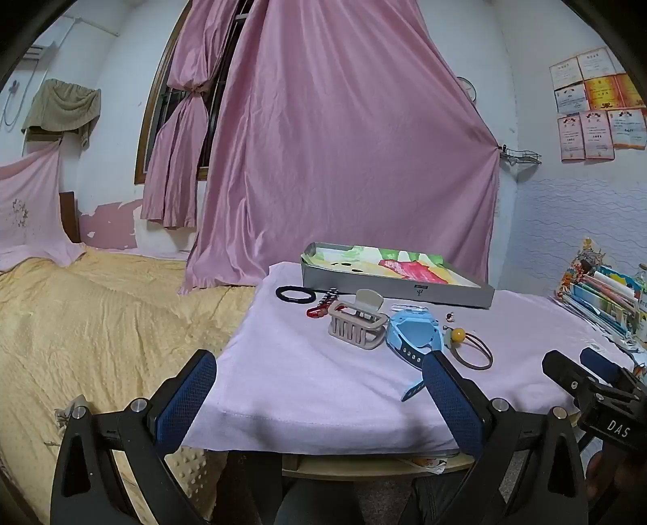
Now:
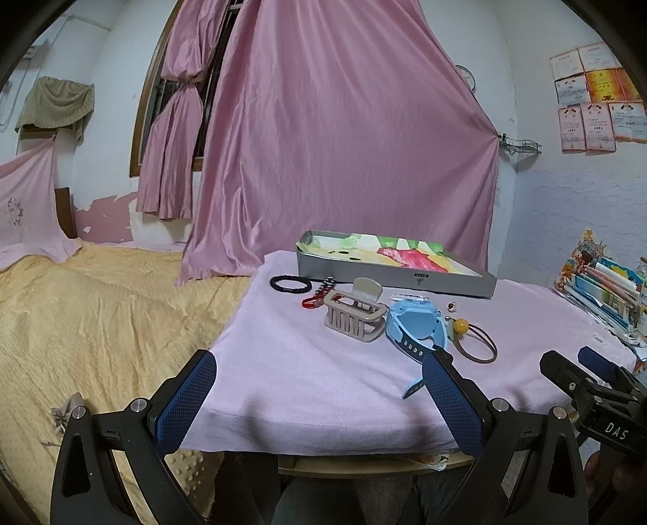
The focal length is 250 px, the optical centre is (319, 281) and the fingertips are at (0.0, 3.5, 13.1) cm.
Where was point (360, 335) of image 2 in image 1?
[361, 343]
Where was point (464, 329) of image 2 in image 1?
[461, 338]
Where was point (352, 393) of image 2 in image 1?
[354, 395]
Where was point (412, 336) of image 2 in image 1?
[411, 344]
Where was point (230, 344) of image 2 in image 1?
[239, 350]
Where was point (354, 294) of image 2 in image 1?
[356, 305]
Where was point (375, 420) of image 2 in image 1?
[376, 420]
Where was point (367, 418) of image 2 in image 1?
[368, 419]
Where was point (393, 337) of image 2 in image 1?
[393, 344]
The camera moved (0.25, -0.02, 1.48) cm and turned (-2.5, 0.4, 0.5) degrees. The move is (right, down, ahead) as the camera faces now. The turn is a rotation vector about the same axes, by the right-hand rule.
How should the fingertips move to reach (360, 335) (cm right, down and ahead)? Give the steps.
Same point in image 1: (361, 343)
Lens distortion: small
Without the rotation = (361, 343) rotated by (2.5, -0.4, -0.5) degrees = (359, 331)
Parallax in y = 331 - 335 = -4 px, too small to triangulate
Depth by eye: about 23.2 cm
Right of the camera: about 3.8 cm
Down from the camera: about 5.2 cm
From the fingertips = (right, down, depth) - fingertips = (3.8, 5.2, 23.2) - (0.0, 3.5, 13.1) = (3.8, 1.7, 10.1) cm
Would closing now pinch that exact spot? no
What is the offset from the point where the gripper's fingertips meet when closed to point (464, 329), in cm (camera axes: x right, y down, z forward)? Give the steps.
Same point in image 1: (461, 338)
Lens distortion: too large to triangulate
Depth by eye: about 23.6 cm
Right of the camera: about 15.8 cm
Down from the camera: about 5.2 cm
From the fingertips = (right, down, depth) - fingertips = (15.8, 5.2, 23.6) - (0.0, 3.5, 13.1) = (15.8, 1.7, 10.5) cm
Would closing now pinch that exact spot? no
